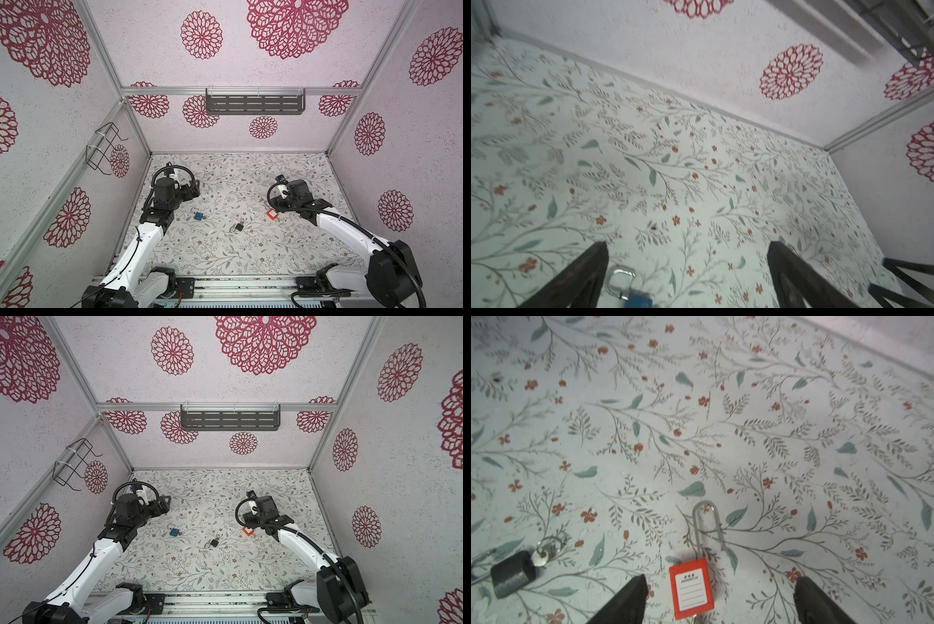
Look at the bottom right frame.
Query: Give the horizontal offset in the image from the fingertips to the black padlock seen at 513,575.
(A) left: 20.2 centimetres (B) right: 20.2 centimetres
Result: (A) left: 20.2 centimetres
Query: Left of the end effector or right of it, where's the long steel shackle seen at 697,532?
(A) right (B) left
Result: (B) left
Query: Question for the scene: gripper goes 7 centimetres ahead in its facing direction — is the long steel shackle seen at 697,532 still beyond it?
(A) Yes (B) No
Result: (A) Yes
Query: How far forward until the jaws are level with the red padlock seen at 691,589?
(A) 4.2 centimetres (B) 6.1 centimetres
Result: (B) 6.1 centimetres
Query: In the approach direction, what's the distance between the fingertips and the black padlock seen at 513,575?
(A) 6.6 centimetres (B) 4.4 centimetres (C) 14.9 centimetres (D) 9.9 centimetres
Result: (A) 6.6 centimetres
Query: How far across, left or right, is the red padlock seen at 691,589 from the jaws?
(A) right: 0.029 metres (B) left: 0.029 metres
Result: (B) left: 0.029 metres
